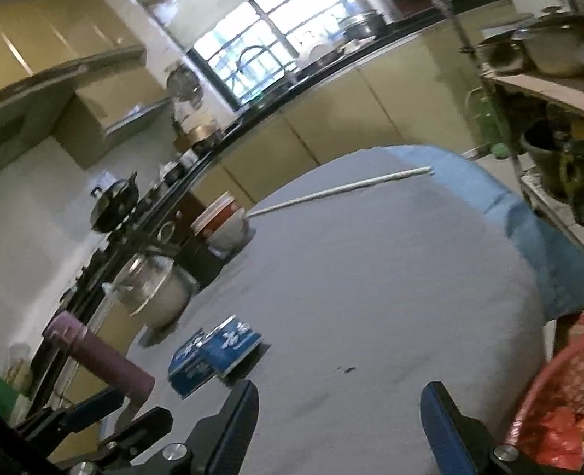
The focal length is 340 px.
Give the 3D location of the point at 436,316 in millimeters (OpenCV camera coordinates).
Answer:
(128, 67, 273)

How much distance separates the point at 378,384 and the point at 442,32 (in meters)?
1.566

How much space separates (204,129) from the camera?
2.022m

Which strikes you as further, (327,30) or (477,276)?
(327,30)

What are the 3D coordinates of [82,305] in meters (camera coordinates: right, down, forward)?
(-0.630, 0.169, 0.850)

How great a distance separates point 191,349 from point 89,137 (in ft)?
5.301

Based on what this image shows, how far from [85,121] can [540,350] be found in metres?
1.980

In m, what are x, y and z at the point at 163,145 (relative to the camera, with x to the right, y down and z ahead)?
(-0.936, -0.694, 2.273)

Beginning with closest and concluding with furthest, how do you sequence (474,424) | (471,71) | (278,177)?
1. (474,424)
2. (471,71)
3. (278,177)

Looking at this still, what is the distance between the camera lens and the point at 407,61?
4.393 feet

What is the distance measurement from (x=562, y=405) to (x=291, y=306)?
35.0 cm

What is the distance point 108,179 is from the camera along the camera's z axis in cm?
179.6

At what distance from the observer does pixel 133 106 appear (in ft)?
5.778

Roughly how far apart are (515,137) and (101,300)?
140.7 cm

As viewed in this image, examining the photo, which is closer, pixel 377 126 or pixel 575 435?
pixel 575 435

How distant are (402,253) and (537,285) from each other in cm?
16.6

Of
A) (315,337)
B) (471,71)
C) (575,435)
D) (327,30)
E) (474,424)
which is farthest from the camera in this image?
(327,30)

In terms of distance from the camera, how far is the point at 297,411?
0.970 feet

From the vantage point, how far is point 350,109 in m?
1.520

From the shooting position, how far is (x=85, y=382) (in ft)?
2.337

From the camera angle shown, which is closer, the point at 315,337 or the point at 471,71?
the point at 315,337

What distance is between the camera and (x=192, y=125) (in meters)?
2.127

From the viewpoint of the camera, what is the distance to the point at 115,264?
38.45 inches
